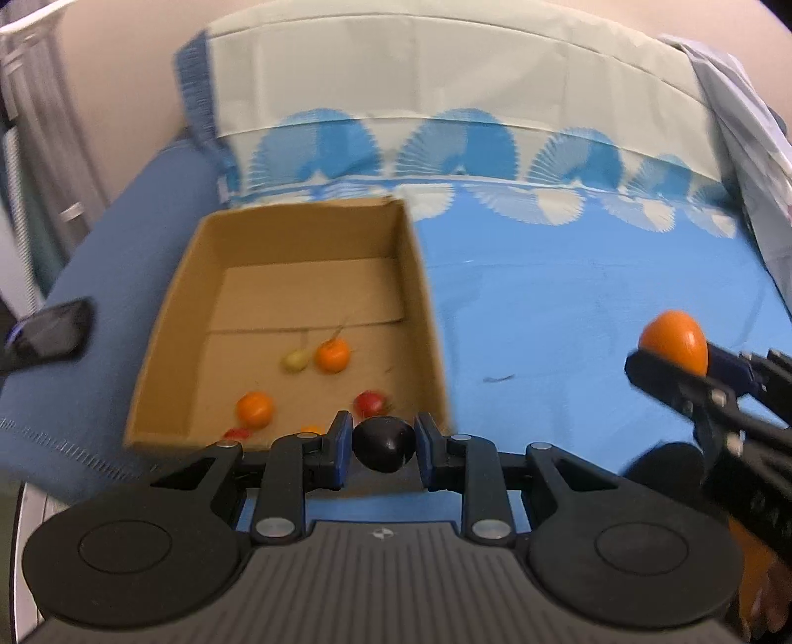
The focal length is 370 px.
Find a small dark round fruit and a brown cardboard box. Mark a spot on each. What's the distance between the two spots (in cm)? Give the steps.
Small dark round fruit: pixel (383, 441), depth ~ 13.3 cm
Brown cardboard box: pixel (265, 280), depth ~ 50.9 cm
Offset across the image ~ 20.7 cm
Depth offset = 50.9 - 13.3 = 37.6 cm
Total distance = sqrt(offset across the image**2 + depth offset**2) = sqrt(20.7**2 + 37.6**2) = 42.9 cm
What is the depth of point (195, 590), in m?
0.041
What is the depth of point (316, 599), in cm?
4.3
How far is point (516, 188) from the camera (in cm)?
71.1
